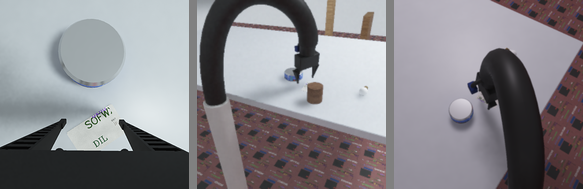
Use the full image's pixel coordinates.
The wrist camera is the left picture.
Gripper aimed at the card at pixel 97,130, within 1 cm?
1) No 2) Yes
1) No
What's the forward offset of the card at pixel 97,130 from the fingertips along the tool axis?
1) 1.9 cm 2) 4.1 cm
1) 1.9 cm
